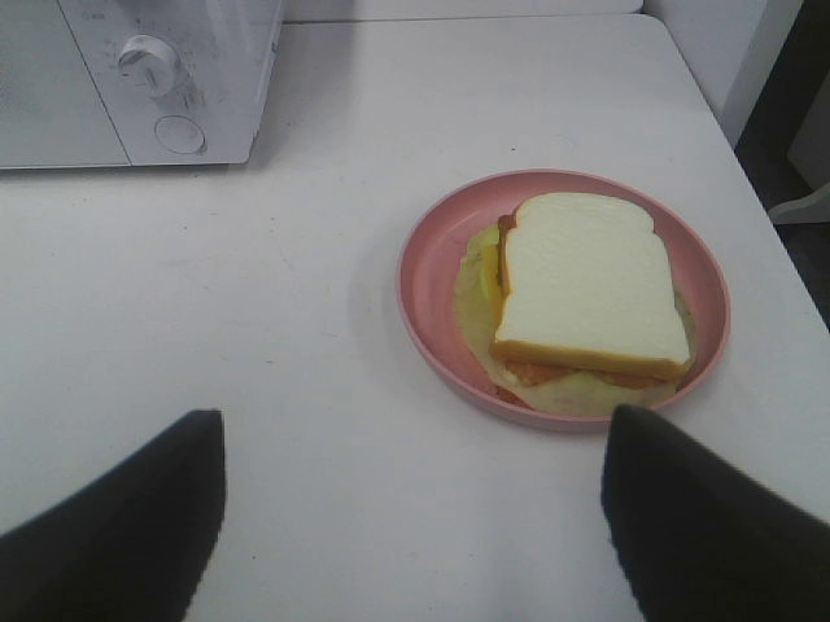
- you're the gripper. is the sandwich at pixel x=590, y=292 less than 0.2 m from your fingertips? Return a boolean.
- false
- Is the pink plate at pixel x=428, y=277 right of the gripper or left of it?
- right
- gripper pushed 0.2 m where it points... still short of the pink plate at pixel x=428, y=277? Return a boolean.
- true
